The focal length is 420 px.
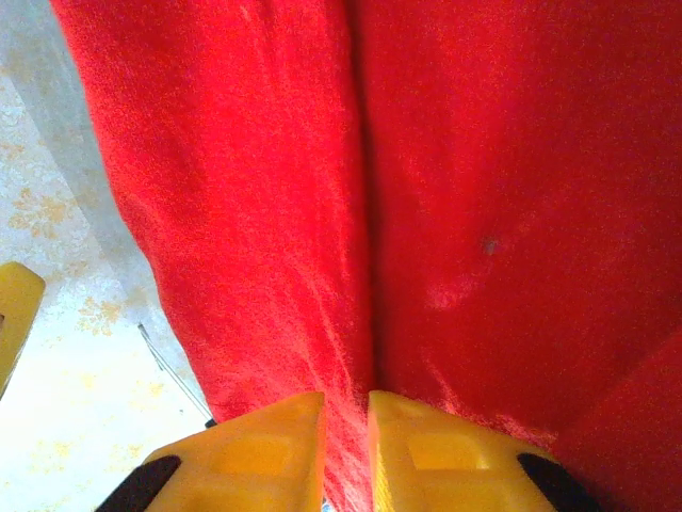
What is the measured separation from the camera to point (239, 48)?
74 millimetres

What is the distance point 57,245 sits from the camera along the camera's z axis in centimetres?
46.8

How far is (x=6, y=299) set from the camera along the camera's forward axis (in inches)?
6.25

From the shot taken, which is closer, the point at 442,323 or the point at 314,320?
the point at 442,323

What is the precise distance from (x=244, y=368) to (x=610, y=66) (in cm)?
13.7

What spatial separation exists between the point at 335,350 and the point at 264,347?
4.0cm

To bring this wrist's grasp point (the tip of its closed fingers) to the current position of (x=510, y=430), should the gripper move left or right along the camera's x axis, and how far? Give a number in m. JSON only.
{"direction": "right", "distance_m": 0.028}

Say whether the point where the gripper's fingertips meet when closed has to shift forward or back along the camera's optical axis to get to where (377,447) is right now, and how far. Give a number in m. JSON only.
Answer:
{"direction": "back", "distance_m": 0.024}

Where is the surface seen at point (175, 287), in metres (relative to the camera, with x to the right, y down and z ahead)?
(-0.054, 0.011, 0.133)

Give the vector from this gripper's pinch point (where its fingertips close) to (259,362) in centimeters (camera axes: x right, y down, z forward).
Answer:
(-2.9, 0.2, 4.7)

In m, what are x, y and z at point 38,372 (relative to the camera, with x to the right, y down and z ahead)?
(-0.364, 0.142, 0.489)

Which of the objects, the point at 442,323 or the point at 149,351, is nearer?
the point at 442,323

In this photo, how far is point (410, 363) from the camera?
0.087 m

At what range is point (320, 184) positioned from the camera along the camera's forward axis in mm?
77

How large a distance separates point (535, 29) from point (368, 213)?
40 mm

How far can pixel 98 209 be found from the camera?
0.326 meters

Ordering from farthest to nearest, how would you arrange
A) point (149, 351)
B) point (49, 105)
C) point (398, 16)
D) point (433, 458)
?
point (149, 351), point (49, 105), point (433, 458), point (398, 16)

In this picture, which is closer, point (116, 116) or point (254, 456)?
point (254, 456)

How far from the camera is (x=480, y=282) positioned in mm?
63

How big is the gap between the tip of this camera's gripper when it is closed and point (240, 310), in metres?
0.050

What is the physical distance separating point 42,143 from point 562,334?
536mm

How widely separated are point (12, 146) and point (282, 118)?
0.487 m

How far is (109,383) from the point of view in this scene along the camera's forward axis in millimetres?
546

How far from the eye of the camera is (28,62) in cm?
26.2

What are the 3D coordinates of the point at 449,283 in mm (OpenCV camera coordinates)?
(17, 5, 68)

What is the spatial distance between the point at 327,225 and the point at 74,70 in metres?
0.175

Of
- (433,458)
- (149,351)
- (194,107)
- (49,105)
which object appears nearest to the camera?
(433,458)
